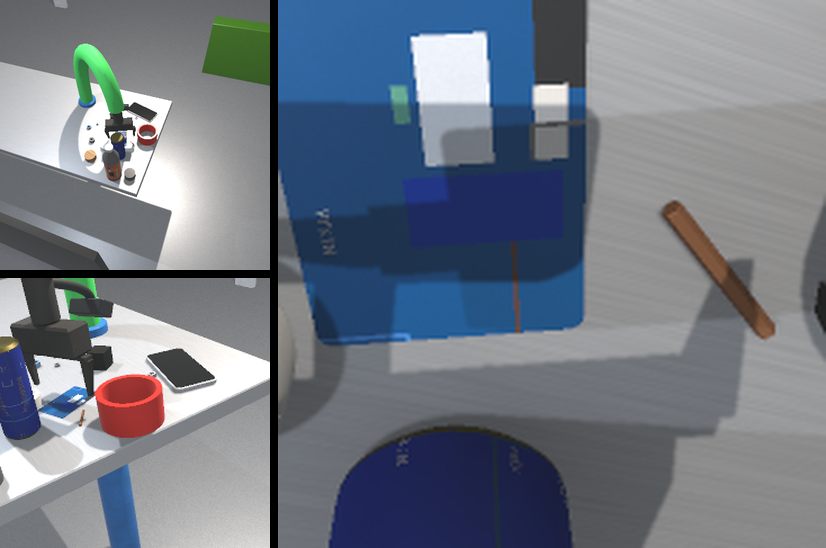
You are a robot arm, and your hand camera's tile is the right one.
Question: How far is the card at (x=426, y=108) from where the picture was taken?
A. 9.5 in
B. 4.8 in
C. 1.3 in
D. 2.5 in
Answer: B.

Question: Between the point at (x=324, y=323) and the point at (x=711, y=117), which is nearer the lens?
A. the point at (x=324, y=323)
B. the point at (x=711, y=117)
Answer: B.

Question: When you look at this picture and think about how far things are from the camera, which would you say is nearer, the point at (x=361, y=23) or the point at (x=448, y=363)?
A. the point at (x=448, y=363)
B. the point at (x=361, y=23)
Answer: B.

